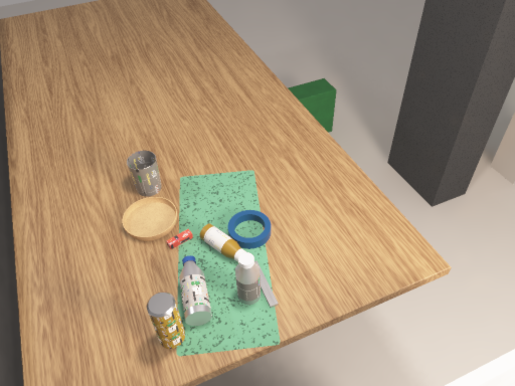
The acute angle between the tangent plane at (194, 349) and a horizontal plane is 0 degrees.
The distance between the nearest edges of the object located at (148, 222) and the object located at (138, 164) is 2.5 cm.
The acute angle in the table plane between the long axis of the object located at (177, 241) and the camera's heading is 55 degrees.
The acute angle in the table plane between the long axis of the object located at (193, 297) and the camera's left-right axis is 76 degrees.
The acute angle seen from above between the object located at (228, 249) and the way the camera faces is 47 degrees.
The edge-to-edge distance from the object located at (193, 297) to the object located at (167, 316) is 0.8 cm.
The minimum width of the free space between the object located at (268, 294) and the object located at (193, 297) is 10.9 cm.
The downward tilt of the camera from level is 45 degrees.
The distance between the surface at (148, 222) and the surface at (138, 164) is 17.5 cm.
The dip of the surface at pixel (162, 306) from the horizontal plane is 0 degrees.
